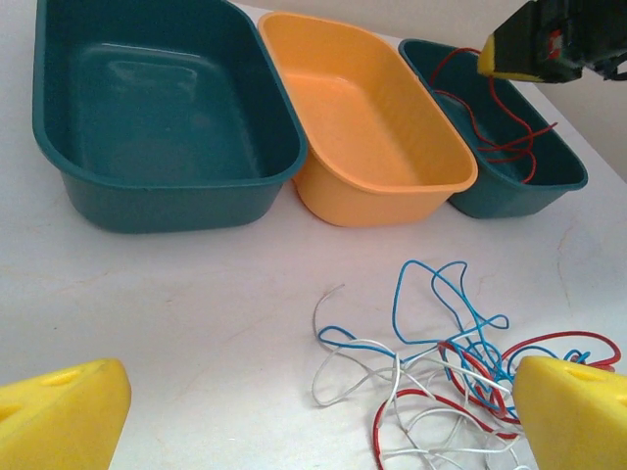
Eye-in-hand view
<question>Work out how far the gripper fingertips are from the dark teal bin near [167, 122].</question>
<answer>11.8 inches</answer>
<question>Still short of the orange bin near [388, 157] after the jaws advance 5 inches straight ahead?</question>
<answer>yes</answer>
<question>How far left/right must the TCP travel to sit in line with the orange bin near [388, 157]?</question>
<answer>3.0 inches to the right</answer>
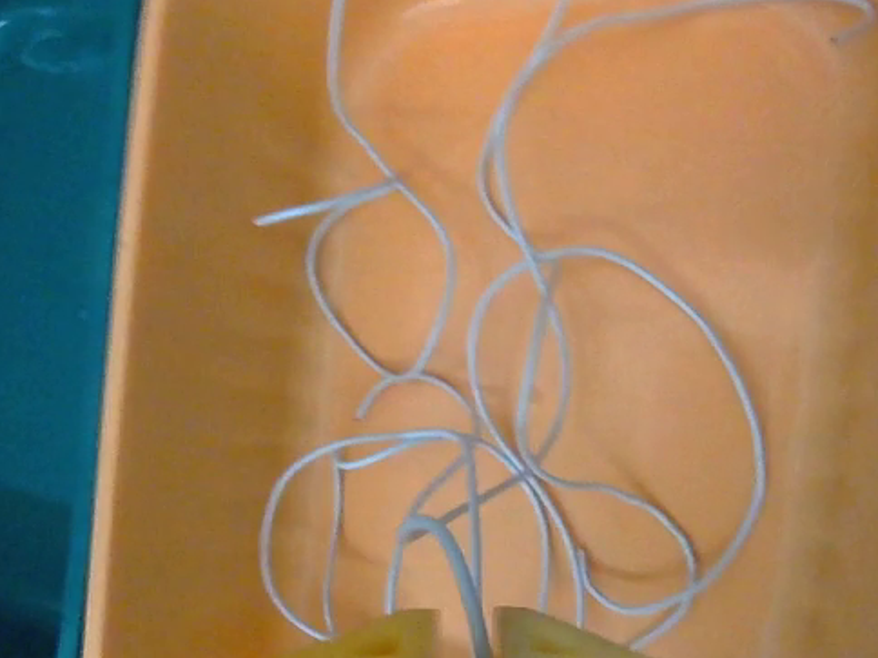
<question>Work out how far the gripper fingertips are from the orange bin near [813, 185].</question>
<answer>5.2 inches</answer>
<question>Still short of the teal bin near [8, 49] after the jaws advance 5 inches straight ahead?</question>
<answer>yes</answer>
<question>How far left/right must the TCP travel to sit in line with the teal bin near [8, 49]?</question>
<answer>6.6 inches to the left</answer>
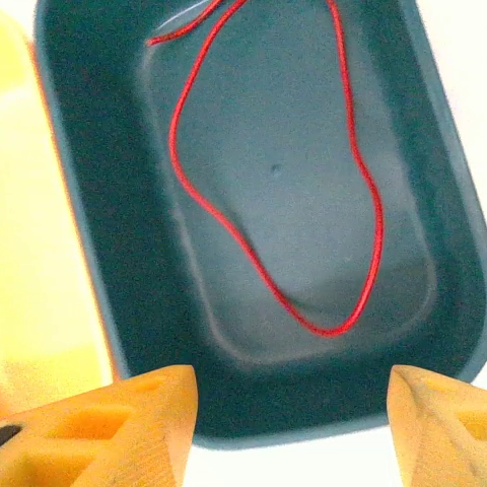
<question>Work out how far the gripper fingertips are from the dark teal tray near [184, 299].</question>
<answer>5.8 inches</answer>
